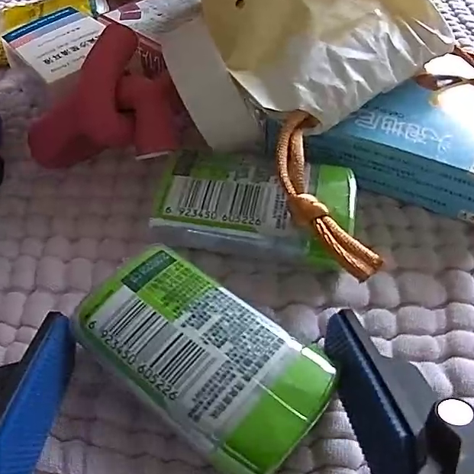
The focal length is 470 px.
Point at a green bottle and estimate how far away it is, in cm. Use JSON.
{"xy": [207, 362], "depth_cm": 10.3}
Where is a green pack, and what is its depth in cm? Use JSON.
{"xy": [253, 201], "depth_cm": 14.4}
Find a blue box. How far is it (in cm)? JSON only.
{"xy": [424, 151], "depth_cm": 14.5}
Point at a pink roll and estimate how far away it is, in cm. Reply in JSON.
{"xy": [112, 106], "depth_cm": 15.6}
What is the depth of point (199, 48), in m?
0.149
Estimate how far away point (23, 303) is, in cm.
14.3
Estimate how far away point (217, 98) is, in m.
0.150
